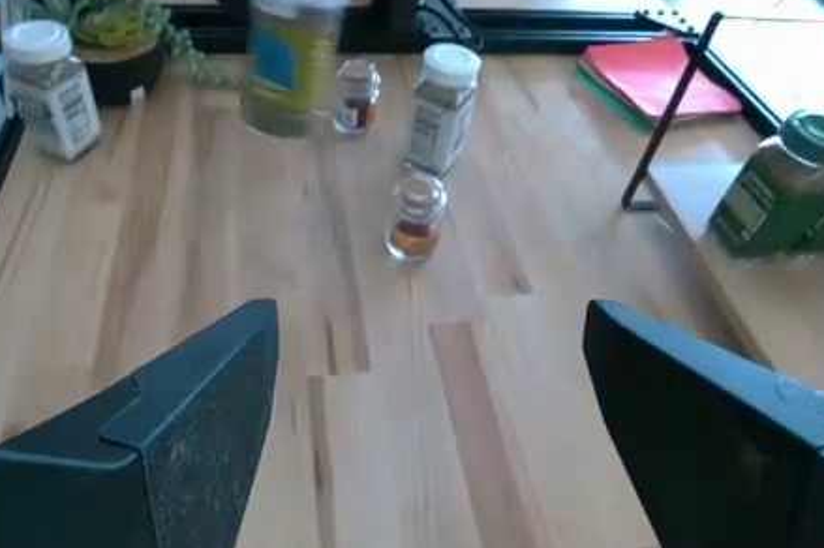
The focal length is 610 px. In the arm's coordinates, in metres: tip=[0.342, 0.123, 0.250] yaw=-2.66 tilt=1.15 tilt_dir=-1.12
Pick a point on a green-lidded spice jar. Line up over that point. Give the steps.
Green-lidded spice jar: at (789, 181)
Where the gripper would land: below the picture
Gap right in the picture ≈ 0.261 m
Gap up in the picture ≈ 0.229 m
Picture right, in the arm's axes = (cos(yaw), sin(yaw)) = (cos(-2.66), sin(-2.66)) = (-0.886, -0.463)
Picture up, in the arm's axes = (-sin(yaw), cos(yaw)) = (0.463, -0.886)
Move = gap right × picture right + gap up × picture up = 0.261 × (-0.886, -0.463) + 0.229 × (0.463, -0.886) = (-0.125, -0.324) m
Target = tip + move = (0.342, 0.123) + (-0.125, -0.324) = (0.217, -0.201) m
Length of the move = √((-0.125)² + (-0.324)²) = 0.347 m
Lined up before moving (within 0.02 m)? 0.347 ≥ 0.02, so no
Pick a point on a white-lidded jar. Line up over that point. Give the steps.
White-lidded jar: at (447, 87)
Where the gripper would land: below the picture
Gap right in the picture ≈ 0.055 m
Gap up in the picture ≈ 0.349 m
Picture right, in the arm's axes = (cos(yaw), sin(yaw)) = (cos(-2.66), sin(-2.66)) = (-0.886, -0.463)
Picture up, in the arm's axes = (-sin(yaw), cos(yaw)) = (0.463, -0.886)
Move = gap right × picture right + gap up × picture up = 0.055 × (-0.886, -0.463) + 0.349 × (0.463, -0.886) = (0.113, -0.335) m
Target = tip + move = (0.342, 0.123) + (0.113, -0.335) = (0.455, -0.212) m
Length of the move = √(0.113² + (-0.335)²) = 0.354 m
Lined up before moving (within 0.02 m)? 0.354 ≥ 0.02, so no
